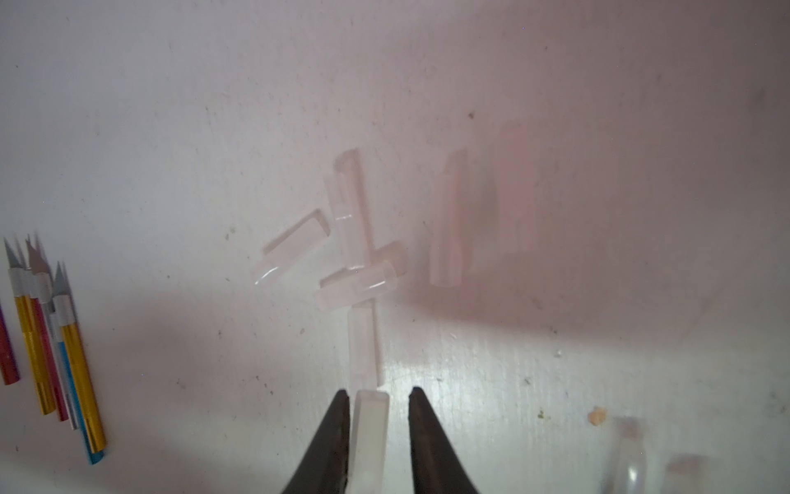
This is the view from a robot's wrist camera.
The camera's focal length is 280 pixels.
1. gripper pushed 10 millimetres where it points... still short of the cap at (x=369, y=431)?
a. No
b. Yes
b. Yes
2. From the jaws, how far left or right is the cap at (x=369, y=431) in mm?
Left by 7 millimetres.
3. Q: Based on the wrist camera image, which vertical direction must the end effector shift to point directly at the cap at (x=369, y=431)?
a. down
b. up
a. down
